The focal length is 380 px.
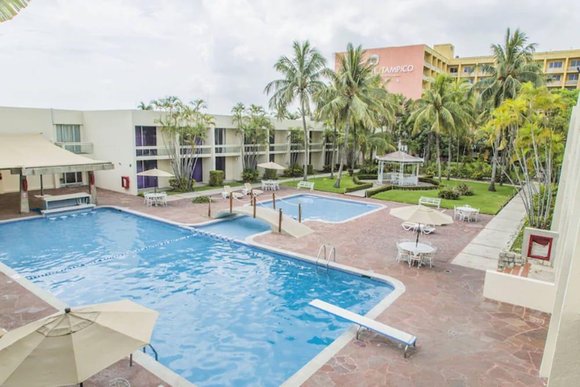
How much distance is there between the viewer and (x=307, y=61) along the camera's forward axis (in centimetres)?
3105

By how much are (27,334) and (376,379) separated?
6.05 metres

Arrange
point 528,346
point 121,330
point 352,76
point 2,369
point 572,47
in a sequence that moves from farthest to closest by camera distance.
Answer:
point 572,47, point 352,76, point 528,346, point 121,330, point 2,369

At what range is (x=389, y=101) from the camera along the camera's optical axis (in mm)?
38906

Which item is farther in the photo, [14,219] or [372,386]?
[14,219]

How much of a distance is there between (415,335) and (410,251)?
5020 millimetres

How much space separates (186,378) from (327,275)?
21.5ft

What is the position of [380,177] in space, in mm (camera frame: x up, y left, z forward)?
(1443, -8158, 34250)

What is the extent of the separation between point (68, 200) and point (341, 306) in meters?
18.3

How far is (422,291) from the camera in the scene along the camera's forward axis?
37.9ft

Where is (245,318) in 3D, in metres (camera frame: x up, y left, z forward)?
(-3.39, 1.21, 10.30)

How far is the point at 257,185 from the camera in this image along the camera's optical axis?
32.3 meters

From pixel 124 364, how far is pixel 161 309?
3.04 metres

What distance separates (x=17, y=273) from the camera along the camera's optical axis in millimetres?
12430

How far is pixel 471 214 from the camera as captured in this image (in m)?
21.3

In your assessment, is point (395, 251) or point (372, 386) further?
point (395, 251)

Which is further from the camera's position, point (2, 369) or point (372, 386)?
point (372, 386)

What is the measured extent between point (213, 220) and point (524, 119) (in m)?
16.7

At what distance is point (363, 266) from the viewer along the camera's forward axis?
1364 centimetres

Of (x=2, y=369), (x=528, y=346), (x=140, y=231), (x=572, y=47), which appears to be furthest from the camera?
(x=572, y=47)

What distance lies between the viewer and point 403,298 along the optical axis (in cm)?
1109

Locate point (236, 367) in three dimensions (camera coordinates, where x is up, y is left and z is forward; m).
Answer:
(-3.79, 1.17, 8.26)

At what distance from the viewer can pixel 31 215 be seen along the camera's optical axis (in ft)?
66.4
